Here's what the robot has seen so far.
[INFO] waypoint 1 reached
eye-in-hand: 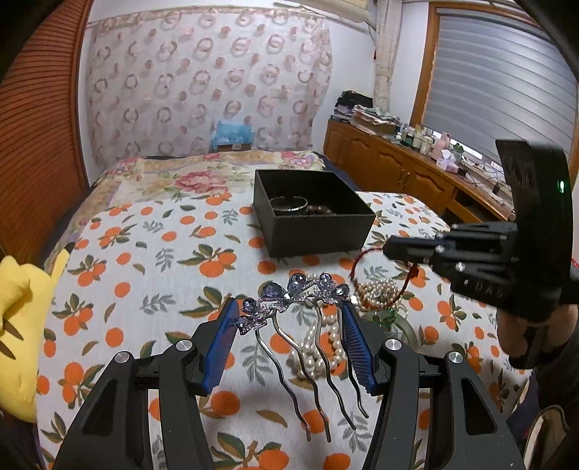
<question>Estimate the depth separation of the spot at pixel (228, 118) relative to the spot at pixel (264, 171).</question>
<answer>144.8 cm.</answer>
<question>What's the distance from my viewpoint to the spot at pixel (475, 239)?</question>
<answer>14.1 cm.</answer>
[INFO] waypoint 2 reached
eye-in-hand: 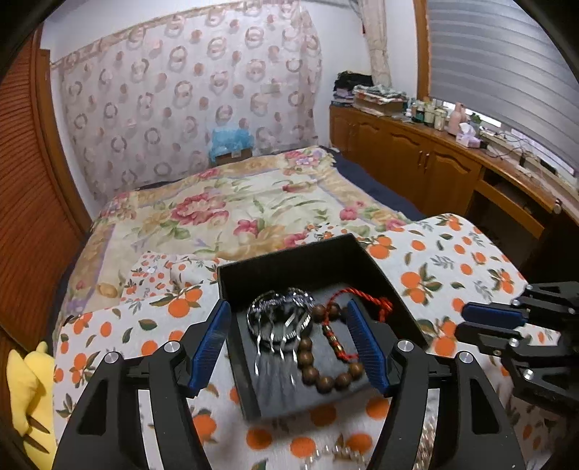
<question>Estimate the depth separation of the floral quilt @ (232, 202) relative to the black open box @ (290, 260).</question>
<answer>72.8 cm.</answer>
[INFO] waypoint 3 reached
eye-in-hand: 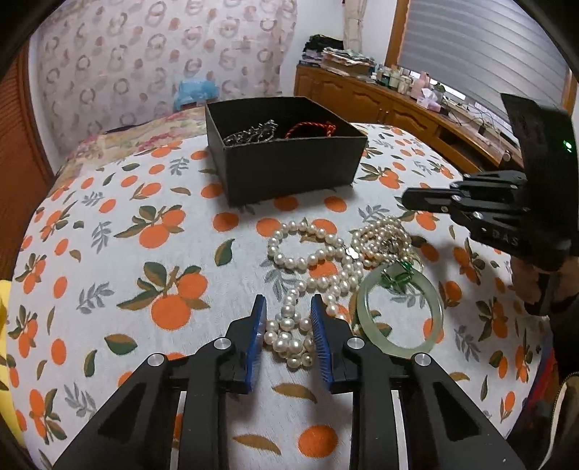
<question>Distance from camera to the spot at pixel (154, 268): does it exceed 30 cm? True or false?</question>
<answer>False.</answer>
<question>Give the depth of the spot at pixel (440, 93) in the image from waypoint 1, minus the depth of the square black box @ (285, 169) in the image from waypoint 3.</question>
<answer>107.3 cm.</answer>
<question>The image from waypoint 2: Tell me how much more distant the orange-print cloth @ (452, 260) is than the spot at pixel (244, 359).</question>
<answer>8.2 cm.</answer>
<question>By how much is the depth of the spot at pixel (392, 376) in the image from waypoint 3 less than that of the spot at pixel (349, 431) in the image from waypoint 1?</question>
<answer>5.8 cm.</answer>
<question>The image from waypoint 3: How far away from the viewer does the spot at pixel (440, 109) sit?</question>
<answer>98.8 cm.</answer>
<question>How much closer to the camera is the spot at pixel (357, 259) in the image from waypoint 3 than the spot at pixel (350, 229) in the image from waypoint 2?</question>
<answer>57.4 cm.</answer>
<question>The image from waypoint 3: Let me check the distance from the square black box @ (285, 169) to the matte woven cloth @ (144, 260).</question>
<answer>13.0 cm.</answer>
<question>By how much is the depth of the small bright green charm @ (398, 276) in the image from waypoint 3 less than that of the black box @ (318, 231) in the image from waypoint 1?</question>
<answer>9.8 cm.</answer>
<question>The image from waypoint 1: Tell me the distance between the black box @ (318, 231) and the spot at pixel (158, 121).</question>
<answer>203.3 cm.</answer>
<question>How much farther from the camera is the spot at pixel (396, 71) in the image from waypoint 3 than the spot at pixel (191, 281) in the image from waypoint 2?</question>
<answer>75.9 cm.</answer>
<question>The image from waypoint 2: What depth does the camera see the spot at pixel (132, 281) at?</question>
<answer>56.6 cm.</answer>
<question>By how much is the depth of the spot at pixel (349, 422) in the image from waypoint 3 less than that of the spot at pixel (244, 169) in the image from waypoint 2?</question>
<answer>107.6 cm.</answer>
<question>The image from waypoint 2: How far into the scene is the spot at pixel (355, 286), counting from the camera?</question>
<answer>21.7 cm.</answer>
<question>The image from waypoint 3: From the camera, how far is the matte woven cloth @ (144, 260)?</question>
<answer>13.9 cm.</answer>
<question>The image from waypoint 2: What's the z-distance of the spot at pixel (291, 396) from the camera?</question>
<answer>15.0 cm.</answer>
